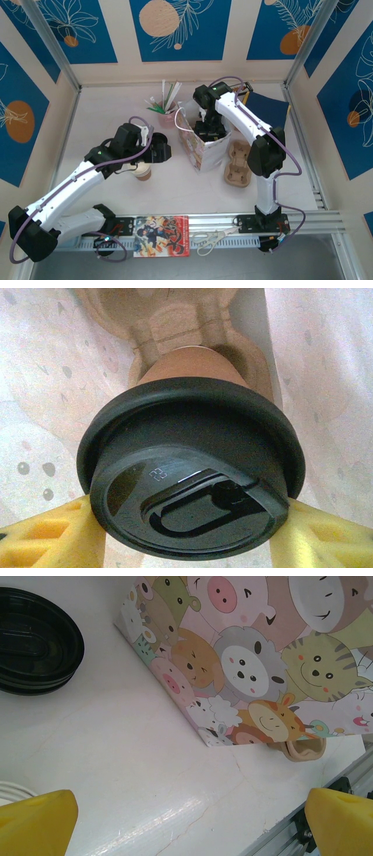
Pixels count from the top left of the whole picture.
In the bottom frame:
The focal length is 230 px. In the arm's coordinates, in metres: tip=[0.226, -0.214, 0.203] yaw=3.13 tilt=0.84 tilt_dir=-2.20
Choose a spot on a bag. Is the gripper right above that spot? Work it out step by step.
Bag: pixel (262, 652)
Spot straight below the gripper: (98, 778)
Error right in the image ≈ 0.084 m
Error up in the image ≈ 0.098 m
Image right, in the arm's axes = (cos(yaw), sin(yaw)) = (cos(3.13), sin(3.13)) = (-1.000, 0.012)
Image up, in the arm's axes = (-sin(yaw), cos(yaw)) = (-0.012, -1.000)
Move = error right * image right + error up * image up = 0.084 * (-1.000, 0.012) + 0.098 * (-0.012, -1.000) = (-0.085, -0.097) m
New position = tip + move = (0.226, -0.214) + (-0.085, -0.097) = (0.141, -0.311) m
Length of the move = sqrt((-0.085)^2 + (-0.097)^2) = 0.129 m
Lined up (within 0.02 m)? 0.129 >= 0.02, so no
